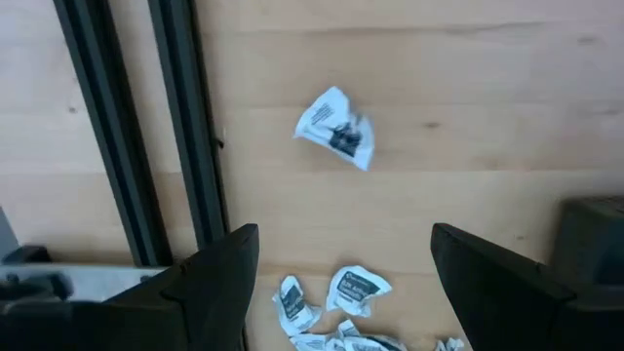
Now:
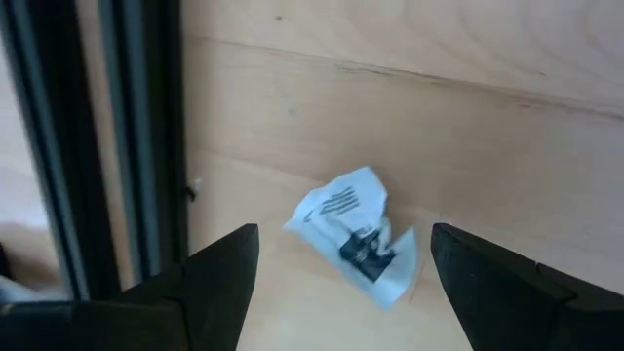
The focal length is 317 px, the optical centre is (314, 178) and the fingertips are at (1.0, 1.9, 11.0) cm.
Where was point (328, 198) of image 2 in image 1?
[314, 113]
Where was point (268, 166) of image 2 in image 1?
[272, 106]
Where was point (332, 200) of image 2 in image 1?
[317, 113]
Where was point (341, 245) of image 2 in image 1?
[329, 139]
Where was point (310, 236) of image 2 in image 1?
[309, 140]
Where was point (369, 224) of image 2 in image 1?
[342, 121]
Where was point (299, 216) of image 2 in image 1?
[300, 130]
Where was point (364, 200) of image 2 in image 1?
[336, 108]
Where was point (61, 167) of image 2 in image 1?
[123, 140]
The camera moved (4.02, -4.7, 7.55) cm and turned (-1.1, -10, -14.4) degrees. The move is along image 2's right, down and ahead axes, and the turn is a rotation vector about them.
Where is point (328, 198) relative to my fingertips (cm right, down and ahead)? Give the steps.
Match in image 1: (314, 113)
Lens distortion: small
Corrected for the turn = (314, 113) rotated by (1.1, 10, 14.4) degrees = (387, 114)
Disparity in y = 114 − 198 = -84 px
Pixels from centre = 114 − 178 = -64 px
Depth = (focal length × move down − pixels from centre × move ahead) / disparity = (317 × (-4.7) − (-64) × 7.55) / (-84) = (-1489.9 − (-483.2)) / (-84) = -1006.7 / (-84) = 12.0 cm
Right of the camera = (x − centre x) × depth / focal length = (328 − 314) × 12.0 / 317 = 0.5 cm
Down from the camera = (y − centre y) × depth / focal length = (198 − 178) × 12.0 / 317 = 0.8 cm
From the fingertips = (right, down, depth) − fingertips = (0.5, 0.8, 12.0) − (1.0, 1.9, 11.0) = (-0.5, -1.1, 1.0) cm
Between the fingers? maybe
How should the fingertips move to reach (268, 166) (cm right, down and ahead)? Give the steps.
Match in image 1: (272, 106)
Lens distortion: small
Corrected for the turn = (272, 106) rotated by (1.1, 10, 14.4) degrees = (347, 99)
Disparity in x = 347 − 268 = 79 px
Pixels from centre = 347 − 314 = 33 px
Depth = (focal length × move right − pixels from centre × move ahead) / disparity = (317 × 4.02 − 33 × 7.55) / 79 = (1274.34 − 249.15) / 79 = 1025.19 / 79 = 13.0 cm
Right of the camera = (x − centre x) × depth / focal length = (268 − 314) × 13.0 / 317 = -1.9 cm
Down from the camera = (y − centre y) × depth / focal length = (166 − 178) × 13.0 / 317 = -0.5 cm
From the fingertips = (right, down, depth) − fingertips = (-1.9, -0.5, 13.0) − (1.0, 1.9, 11.0) = (-2.9, -2.4, 2.0) cm
Between the fingers? no
